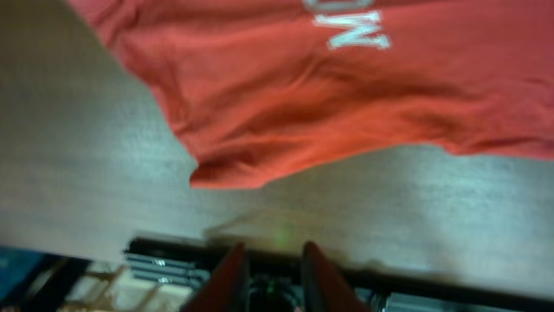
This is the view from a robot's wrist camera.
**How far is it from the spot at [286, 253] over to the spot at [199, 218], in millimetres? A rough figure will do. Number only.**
113

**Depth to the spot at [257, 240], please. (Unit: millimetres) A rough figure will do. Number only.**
337

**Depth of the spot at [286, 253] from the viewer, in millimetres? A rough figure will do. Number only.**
342

